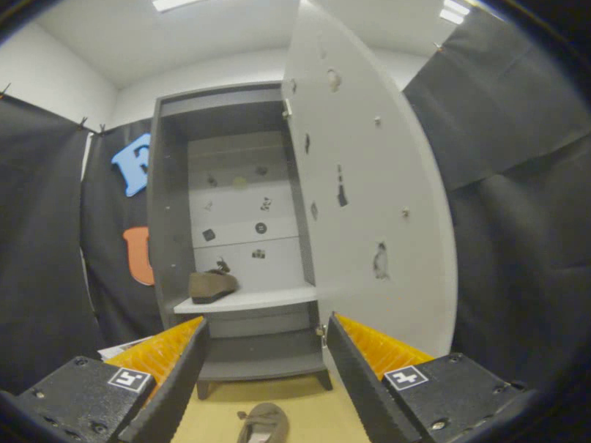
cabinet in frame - true
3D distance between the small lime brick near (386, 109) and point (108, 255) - no small lime brick visible
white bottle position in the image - not in view
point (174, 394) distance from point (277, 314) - 0.666 m
